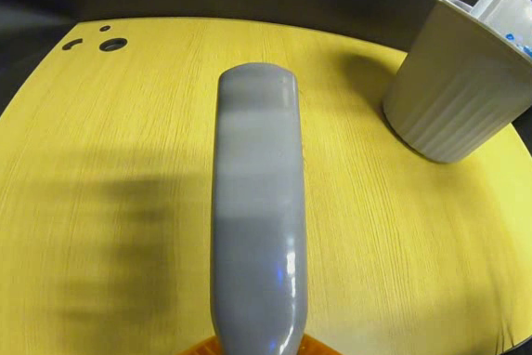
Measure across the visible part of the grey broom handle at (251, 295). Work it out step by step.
Actual size ≈ 3.2 cm
Edges: (211, 296), (306, 295)
Apparent size = sqrt((306 - 211)^2 + (296 - 295)^2) = 95 px
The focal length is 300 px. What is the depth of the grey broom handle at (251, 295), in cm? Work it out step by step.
Depth = focal length * actual size / apparent size = 300 * 3.2 / 95 = 10.1 cm
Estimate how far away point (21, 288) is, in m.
0.232
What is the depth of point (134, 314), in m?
0.249
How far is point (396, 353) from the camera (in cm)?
26.3
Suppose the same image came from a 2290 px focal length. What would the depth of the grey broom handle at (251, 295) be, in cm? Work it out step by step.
Depth = focal length * actual size / apparent size = 2290 * 3.2 / 95 = 77.1 cm
